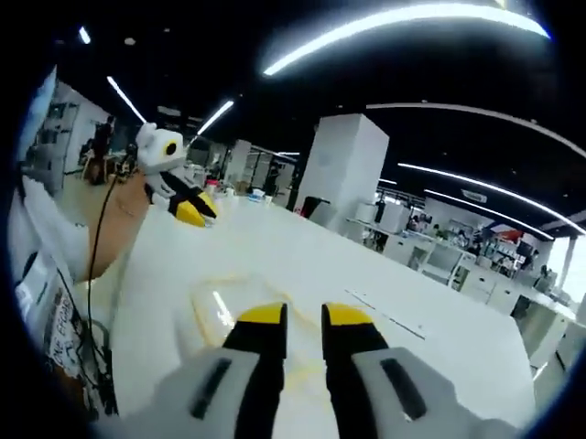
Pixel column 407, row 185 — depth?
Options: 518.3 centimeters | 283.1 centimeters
518.3 centimeters
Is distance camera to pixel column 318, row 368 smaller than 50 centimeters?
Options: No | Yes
Yes
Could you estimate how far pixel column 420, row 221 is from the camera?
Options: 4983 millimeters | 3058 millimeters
4983 millimeters
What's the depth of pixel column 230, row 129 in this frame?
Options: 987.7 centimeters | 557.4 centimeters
557.4 centimeters
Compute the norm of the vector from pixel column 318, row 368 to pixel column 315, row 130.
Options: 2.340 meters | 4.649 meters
4.649 meters
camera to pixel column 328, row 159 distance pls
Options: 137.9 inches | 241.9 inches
137.9 inches
